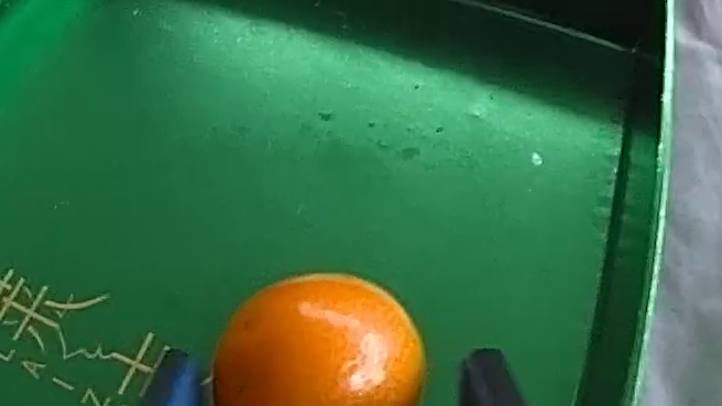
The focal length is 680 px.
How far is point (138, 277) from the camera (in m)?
0.156
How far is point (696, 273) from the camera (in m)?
0.151
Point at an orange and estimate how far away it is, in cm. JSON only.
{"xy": [316, 383], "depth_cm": 10.6}
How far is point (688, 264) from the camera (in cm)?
15.2
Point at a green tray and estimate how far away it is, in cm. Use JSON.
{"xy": [170, 90], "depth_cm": 19.1}
